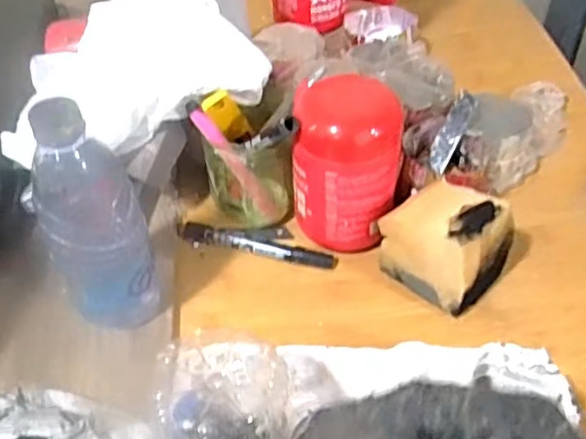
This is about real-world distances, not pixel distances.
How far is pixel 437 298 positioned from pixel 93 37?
366mm

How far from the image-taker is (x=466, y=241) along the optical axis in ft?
1.539

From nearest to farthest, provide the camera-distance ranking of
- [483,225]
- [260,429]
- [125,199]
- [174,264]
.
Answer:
[260,429], [125,199], [483,225], [174,264]

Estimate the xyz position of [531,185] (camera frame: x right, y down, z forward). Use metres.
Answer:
(0.216, -0.031, 0.614)

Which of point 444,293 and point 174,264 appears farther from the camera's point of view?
point 174,264

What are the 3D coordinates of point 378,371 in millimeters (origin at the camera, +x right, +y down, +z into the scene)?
(61, 112, 479)

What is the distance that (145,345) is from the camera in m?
0.488

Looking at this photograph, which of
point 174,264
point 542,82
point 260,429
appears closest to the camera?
point 260,429

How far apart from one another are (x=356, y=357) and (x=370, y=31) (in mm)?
421

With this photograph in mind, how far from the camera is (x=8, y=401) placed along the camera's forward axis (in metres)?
0.427

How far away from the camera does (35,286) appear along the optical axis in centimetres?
52.8

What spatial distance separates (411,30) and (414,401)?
0.533 meters

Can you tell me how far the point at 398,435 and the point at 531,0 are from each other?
3.718 feet

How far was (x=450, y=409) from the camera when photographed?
10.07 inches

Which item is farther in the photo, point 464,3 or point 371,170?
point 464,3

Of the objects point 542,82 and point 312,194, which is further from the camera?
point 542,82

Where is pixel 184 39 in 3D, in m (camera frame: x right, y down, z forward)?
(-0.093, -0.154, 0.545)

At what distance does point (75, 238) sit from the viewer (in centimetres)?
41.3

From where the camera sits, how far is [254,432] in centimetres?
35.5

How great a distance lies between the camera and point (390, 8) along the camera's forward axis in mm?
739

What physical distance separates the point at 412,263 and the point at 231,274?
150 mm

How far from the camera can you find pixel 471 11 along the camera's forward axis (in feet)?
2.716
